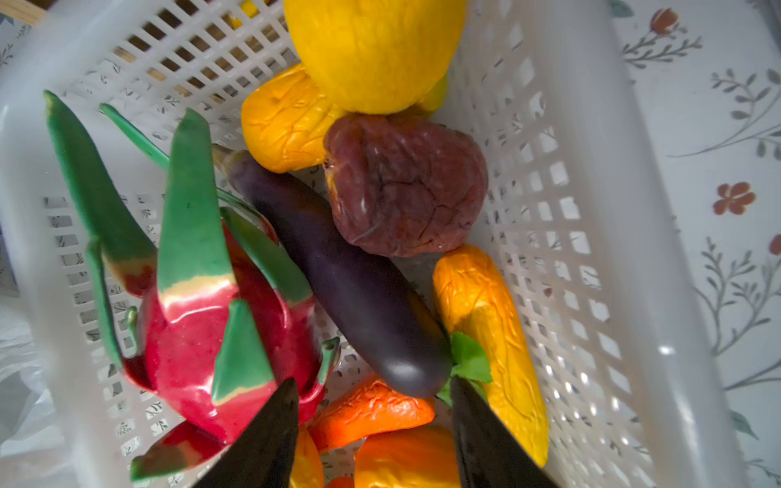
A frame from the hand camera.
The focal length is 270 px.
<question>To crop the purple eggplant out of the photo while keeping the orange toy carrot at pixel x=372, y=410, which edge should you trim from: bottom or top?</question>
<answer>top</answer>
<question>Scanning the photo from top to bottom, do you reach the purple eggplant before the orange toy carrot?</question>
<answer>yes</answer>
